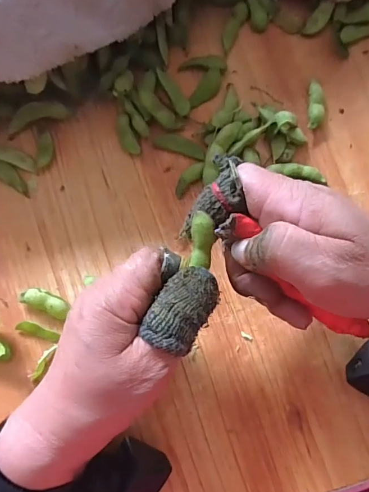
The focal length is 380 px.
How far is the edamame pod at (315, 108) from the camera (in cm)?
29.5
